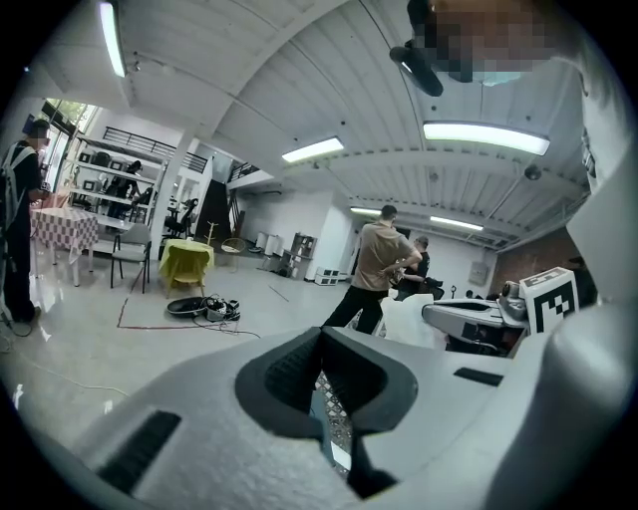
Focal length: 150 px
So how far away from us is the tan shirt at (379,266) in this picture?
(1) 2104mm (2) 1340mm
2
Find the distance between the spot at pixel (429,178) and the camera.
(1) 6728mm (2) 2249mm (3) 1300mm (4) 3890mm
2
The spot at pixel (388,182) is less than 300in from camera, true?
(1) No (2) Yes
2
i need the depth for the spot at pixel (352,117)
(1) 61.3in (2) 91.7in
1
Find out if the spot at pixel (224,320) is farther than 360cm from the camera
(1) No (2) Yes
1
